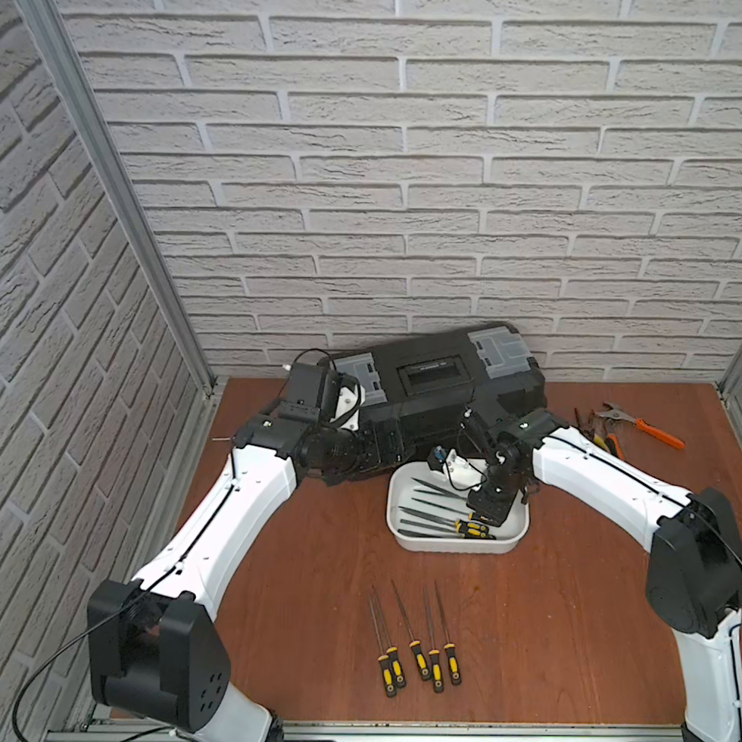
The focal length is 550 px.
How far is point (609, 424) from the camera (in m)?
1.153
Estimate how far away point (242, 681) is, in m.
0.830
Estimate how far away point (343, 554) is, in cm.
96.7
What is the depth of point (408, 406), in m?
0.962
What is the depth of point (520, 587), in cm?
94.0
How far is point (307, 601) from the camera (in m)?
0.916
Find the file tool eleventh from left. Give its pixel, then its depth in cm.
(468, 532), 97.0 cm
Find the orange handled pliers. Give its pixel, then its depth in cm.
(610, 414), 116.6 cm
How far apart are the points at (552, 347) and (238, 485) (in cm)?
83.4
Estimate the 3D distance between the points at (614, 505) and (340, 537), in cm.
55.7
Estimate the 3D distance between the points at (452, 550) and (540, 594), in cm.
16.6
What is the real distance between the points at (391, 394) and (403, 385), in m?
0.031
